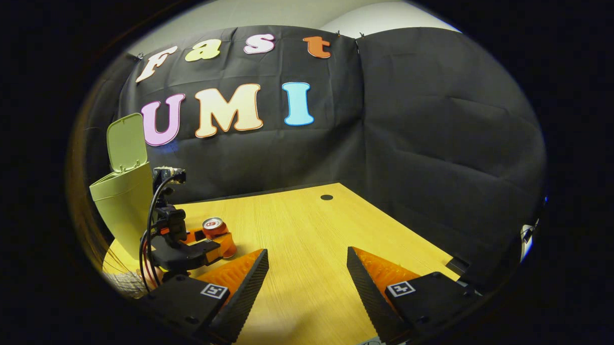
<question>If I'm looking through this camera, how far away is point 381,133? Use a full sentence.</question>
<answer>The scene depth at point 381,133 is 86.3 cm.</answer>
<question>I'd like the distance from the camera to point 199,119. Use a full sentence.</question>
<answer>Point 199,119 is at a depth of 66.4 cm.</answer>
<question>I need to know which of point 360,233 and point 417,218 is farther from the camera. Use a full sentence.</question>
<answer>Depth comparison of point 360,233 and point 417,218: the farther is point 417,218.</answer>
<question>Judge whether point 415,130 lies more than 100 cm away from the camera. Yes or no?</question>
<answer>No</answer>
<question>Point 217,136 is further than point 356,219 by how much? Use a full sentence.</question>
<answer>Compared with point 356,219, point 217,136 is farther from the lens by 20.3 cm.</answer>
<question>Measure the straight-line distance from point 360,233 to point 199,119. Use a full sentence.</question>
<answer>A string stretched from point 360,233 to point 199,119 would measure 89.4 cm.</answer>
